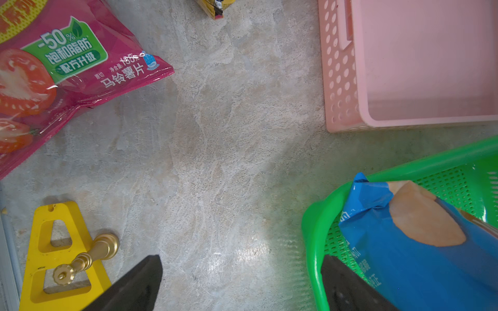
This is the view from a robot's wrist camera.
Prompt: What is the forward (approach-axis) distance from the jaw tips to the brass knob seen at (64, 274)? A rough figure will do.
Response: 4 cm

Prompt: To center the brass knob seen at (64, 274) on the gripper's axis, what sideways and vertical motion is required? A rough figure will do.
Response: left 17 cm and down 7 cm

